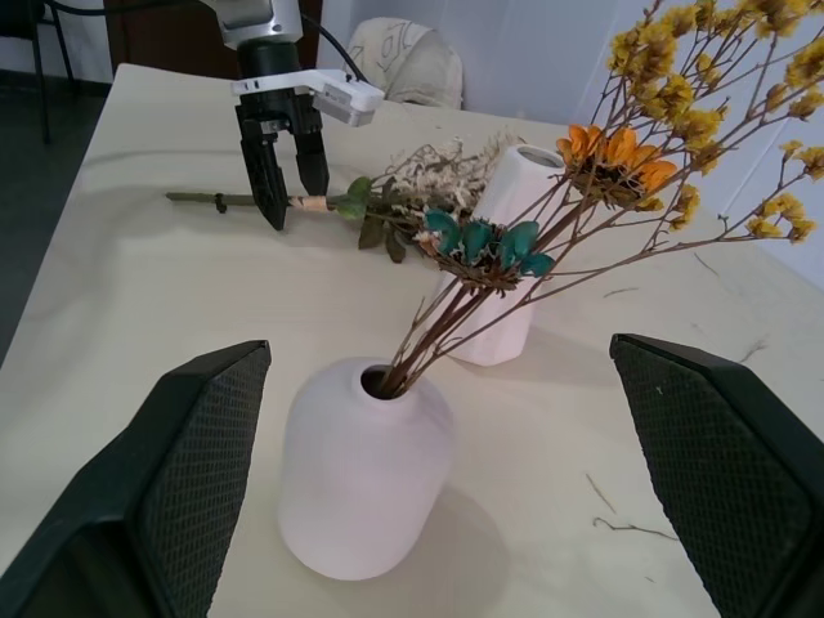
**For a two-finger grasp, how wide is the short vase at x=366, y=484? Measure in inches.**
2.8 in

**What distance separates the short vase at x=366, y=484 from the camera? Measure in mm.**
197 mm

